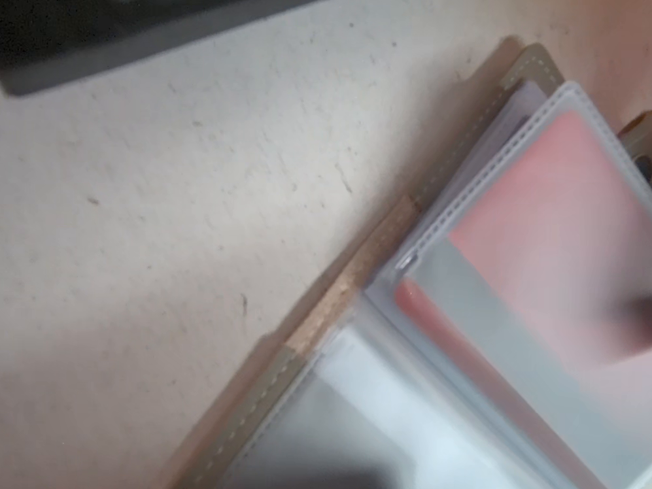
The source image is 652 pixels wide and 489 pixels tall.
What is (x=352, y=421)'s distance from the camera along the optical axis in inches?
3.77

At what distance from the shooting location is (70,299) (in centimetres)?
8.3

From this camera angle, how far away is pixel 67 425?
81 millimetres

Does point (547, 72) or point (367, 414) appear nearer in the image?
point (367, 414)

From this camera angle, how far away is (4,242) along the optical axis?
8.0 cm

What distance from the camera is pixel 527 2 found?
12.3cm

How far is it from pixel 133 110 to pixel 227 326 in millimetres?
41

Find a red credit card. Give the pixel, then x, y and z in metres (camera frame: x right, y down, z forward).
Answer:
[544,231], at (0.052, -0.003, 0.097)

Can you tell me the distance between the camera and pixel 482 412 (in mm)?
105

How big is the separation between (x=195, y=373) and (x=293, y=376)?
0.019 metres

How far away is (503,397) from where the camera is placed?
0.102m

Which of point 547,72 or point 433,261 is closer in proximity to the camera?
point 433,261

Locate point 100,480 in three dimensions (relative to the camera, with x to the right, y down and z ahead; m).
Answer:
(-0.039, 0.039, 0.082)

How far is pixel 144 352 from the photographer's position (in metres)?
0.085

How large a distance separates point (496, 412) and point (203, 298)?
2.94 inches

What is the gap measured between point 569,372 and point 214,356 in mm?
83

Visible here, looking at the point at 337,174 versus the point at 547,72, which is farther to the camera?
the point at 547,72

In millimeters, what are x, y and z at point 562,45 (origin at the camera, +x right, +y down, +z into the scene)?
(72, -56, 127)
